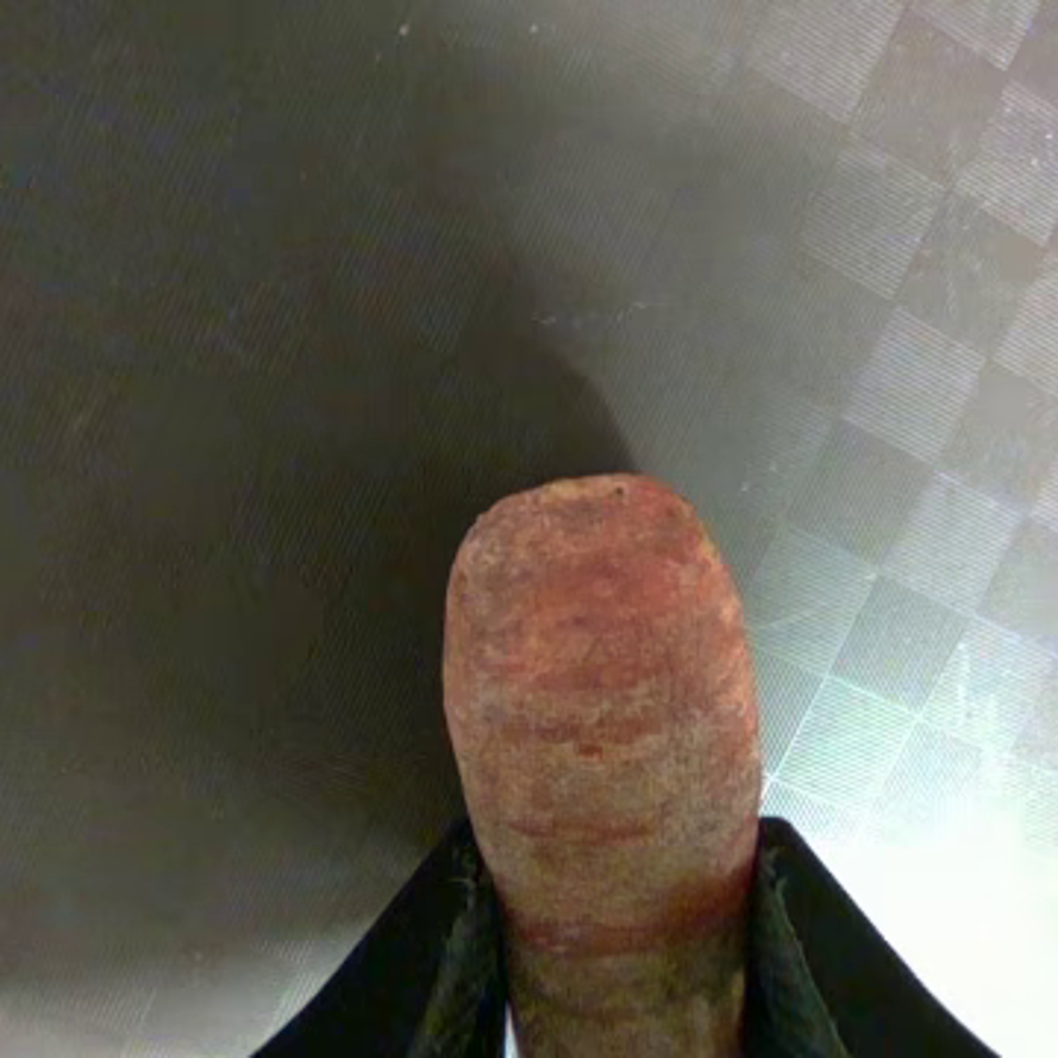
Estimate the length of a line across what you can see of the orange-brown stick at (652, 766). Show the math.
Real size ≈ 2.5 cm
Opposite edges: (465, 783), (757, 757)
Apparent size = √((757 − 465)² + (783 − 757)²) = 293 px
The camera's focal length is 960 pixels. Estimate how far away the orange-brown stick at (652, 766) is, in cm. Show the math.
Depth = focal length × real size / apparent size = 960 × 2.5 / 293 = 8.2 cm
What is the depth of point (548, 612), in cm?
7.7
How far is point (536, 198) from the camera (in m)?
0.090
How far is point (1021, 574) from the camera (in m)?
0.105
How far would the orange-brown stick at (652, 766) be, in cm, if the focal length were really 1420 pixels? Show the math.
Depth = focal length × real size / apparent size = 1420 × 2.5 / 293 = 12.1 cm
